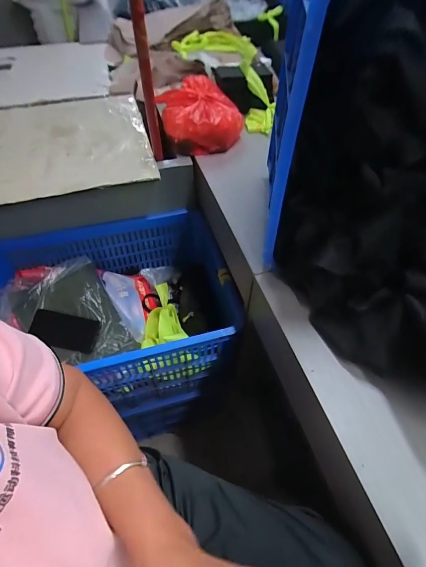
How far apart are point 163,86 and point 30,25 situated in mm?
994

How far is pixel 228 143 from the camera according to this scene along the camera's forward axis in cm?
83.8

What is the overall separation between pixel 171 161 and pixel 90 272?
0.353 m

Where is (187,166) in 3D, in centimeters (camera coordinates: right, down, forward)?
(-6.2, -28.6, 80.1)

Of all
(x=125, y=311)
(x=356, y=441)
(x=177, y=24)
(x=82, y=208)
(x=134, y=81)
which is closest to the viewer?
(x=356, y=441)

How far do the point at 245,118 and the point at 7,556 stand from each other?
3.191 feet

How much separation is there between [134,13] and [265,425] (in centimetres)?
93.0

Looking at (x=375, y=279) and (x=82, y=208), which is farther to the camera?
(x=82, y=208)

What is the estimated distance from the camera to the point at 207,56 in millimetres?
1020

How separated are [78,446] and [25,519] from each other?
99 mm

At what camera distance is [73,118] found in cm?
85.3

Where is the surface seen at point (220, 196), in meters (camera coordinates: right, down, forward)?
(0.017, -0.208, 0.783)

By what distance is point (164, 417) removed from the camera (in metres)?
0.969

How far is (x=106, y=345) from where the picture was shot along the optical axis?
771 millimetres

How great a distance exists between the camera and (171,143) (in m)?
0.844

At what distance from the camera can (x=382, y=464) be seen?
408mm

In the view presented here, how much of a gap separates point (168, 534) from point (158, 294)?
72.2cm

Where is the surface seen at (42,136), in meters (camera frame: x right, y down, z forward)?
(-0.439, -0.378, 0.842)

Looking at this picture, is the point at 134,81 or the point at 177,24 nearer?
the point at 134,81

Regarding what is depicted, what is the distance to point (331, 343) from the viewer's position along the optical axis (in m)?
0.504

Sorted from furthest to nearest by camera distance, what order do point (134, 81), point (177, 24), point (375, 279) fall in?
1. point (177, 24)
2. point (134, 81)
3. point (375, 279)

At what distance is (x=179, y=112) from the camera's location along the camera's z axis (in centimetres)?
81.7

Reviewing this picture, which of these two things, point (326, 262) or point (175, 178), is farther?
point (175, 178)
